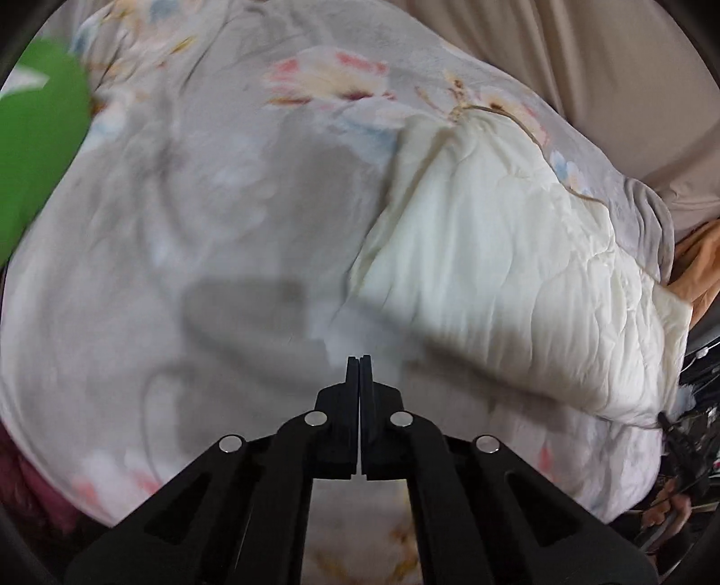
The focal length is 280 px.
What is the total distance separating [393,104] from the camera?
32.5 cm

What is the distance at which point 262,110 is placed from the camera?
26.0 centimetres

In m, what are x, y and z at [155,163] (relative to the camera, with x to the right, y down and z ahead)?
(-0.205, -0.129, 0.198)

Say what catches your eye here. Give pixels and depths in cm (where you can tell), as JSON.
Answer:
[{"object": "grey floral blanket", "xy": [203, 216], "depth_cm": 20.0}, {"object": "orange cloth", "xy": [702, 266]}, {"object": "white quilted garment", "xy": [504, 279]}]

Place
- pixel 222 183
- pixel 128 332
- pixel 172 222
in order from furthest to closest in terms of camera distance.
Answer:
1. pixel 222 183
2. pixel 172 222
3. pixel 128 332

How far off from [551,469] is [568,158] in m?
0.555

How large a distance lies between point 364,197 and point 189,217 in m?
0.161

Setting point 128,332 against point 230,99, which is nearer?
point 128,332

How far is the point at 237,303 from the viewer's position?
7.44 inches

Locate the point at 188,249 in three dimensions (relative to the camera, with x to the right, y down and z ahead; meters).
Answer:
(-0.136, -0.034, 0.188)

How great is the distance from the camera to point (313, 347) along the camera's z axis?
0.644 feet

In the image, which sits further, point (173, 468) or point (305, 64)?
point (305, 64)

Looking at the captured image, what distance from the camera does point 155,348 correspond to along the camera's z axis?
15.9cm

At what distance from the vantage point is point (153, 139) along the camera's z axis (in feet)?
0.669

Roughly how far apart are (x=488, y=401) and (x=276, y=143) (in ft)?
1.073

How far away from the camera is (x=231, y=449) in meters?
0.057

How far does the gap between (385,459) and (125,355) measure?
0.662 feet

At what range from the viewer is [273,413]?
0.565 ft
